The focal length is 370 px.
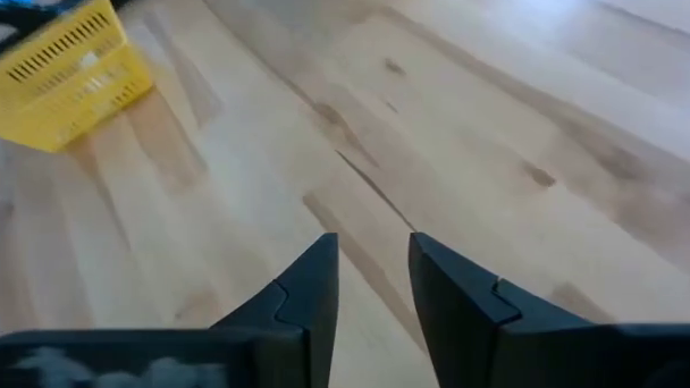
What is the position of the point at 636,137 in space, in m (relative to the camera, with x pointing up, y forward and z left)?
(0.035, 0.228, -0.182)

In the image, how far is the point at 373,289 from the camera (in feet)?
0.76

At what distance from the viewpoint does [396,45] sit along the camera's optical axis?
1.042ft

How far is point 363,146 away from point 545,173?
0.12m

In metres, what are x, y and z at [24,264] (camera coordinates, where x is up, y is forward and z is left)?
(-0.062, 0.320, 0.278)

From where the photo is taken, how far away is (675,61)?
0.796 ft

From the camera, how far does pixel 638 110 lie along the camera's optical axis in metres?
0.23

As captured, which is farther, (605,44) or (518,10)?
(518,10)

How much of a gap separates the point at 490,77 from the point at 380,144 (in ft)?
0.32

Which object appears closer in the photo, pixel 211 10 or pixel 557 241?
pixel 557 241

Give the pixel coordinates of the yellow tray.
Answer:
(64, 72)

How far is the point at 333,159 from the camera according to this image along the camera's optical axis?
28.3 centimetres

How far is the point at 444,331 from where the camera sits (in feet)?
0.27

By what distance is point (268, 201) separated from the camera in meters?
0.28

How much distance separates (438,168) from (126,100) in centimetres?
32.1

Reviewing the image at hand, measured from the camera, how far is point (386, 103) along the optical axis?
0.29 meters

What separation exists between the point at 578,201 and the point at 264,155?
0.22 meters

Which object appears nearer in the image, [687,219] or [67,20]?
[687,219]
